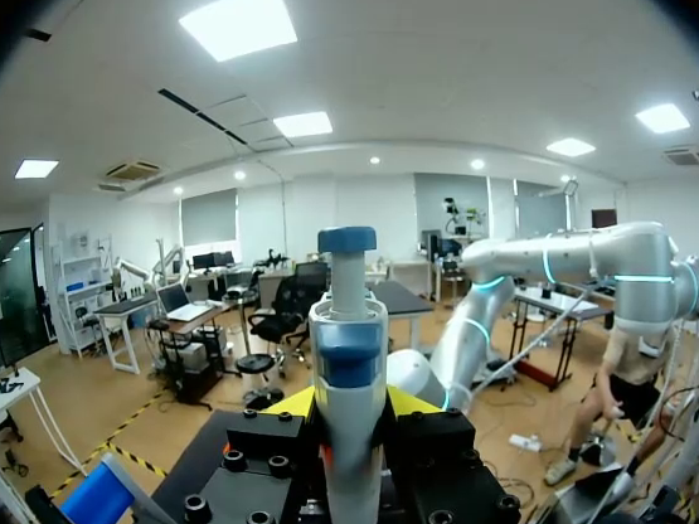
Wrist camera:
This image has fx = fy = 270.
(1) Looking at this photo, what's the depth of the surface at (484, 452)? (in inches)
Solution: About 45.4in
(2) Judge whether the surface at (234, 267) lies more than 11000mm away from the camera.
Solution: No
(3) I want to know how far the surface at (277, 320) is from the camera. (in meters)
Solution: About 2.338m
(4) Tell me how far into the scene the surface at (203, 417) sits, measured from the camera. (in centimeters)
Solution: About 158.7cm
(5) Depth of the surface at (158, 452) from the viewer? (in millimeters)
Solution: About 1098mm
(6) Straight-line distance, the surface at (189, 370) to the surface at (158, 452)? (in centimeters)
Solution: About 110.5cm
